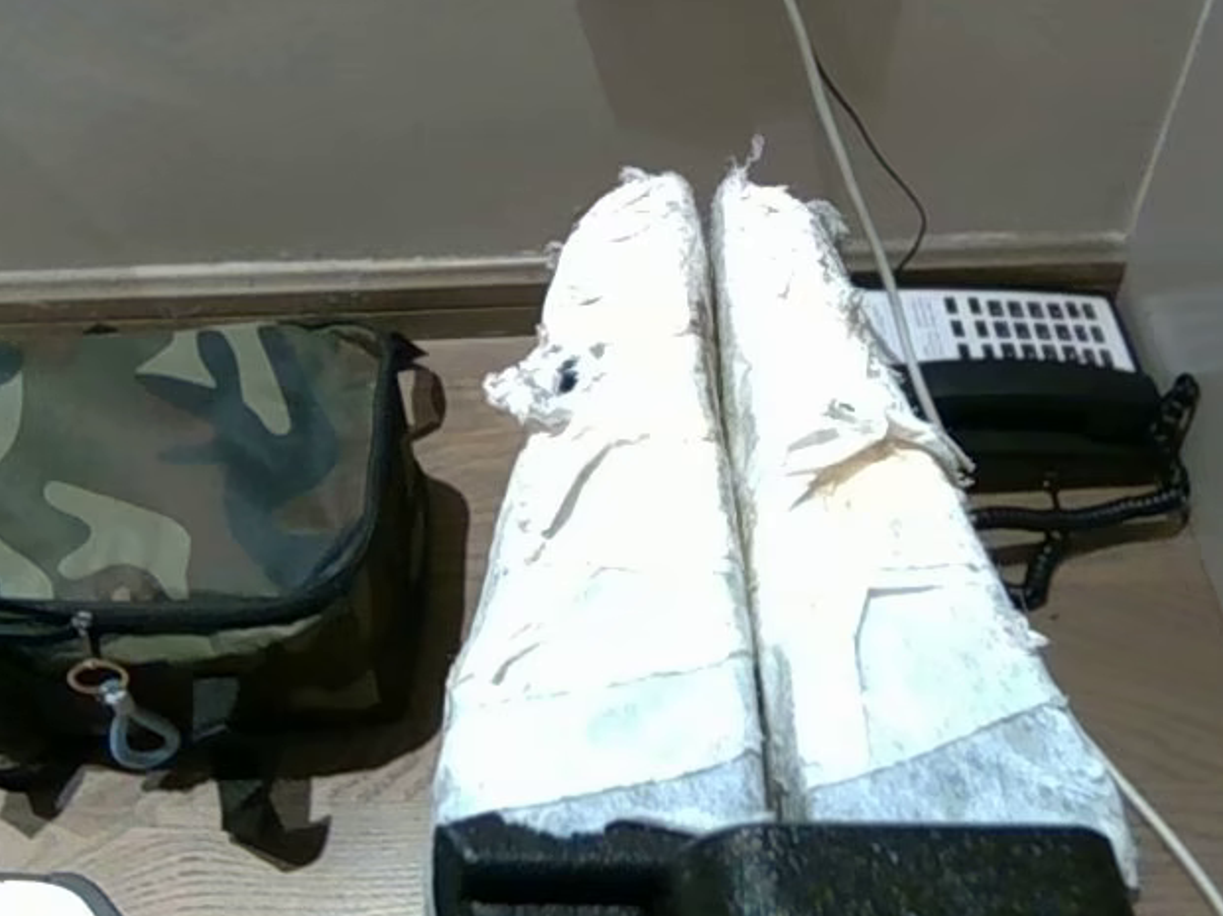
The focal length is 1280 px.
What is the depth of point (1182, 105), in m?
0.847
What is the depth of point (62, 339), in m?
0.774
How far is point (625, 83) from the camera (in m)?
0.845
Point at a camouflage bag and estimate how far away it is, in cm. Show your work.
Pixel: (103, 477)
Edges: (65, 775), (168, 331)
Size in the image = √((168 - 65)² + (775 - 331)²) = 456 px
True size ≈ 27.2 cm
Depth = focal length × true size / size in the image = 1280 × 27.2 / 456 = 76.4 cm
